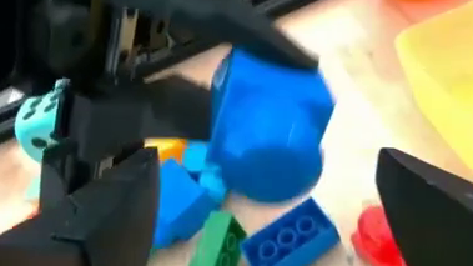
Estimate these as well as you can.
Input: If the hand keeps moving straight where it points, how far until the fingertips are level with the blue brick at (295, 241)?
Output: 12.6 centimetres.
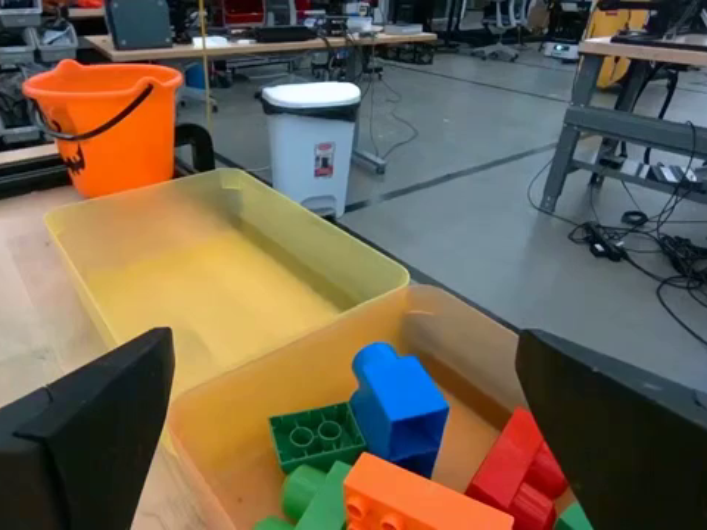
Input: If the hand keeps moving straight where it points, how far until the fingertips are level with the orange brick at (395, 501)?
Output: 5.0 centimetres.
